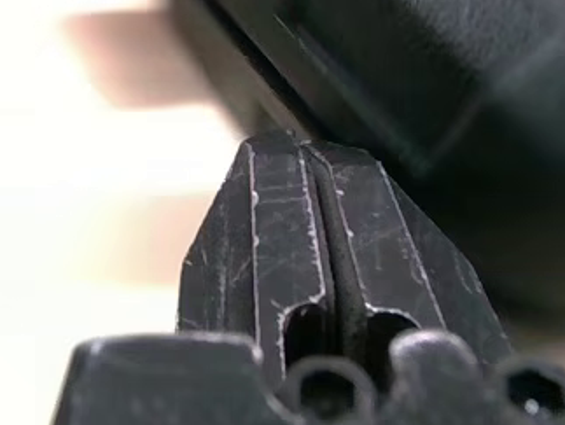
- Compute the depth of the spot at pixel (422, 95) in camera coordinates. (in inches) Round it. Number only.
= 3
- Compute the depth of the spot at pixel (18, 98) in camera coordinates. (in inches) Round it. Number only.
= 6
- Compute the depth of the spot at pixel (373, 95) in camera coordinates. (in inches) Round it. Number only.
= 4
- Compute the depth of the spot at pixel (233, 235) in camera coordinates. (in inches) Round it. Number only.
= 3
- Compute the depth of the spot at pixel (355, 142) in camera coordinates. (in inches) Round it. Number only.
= 4
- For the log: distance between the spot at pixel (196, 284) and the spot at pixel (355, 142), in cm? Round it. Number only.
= 4
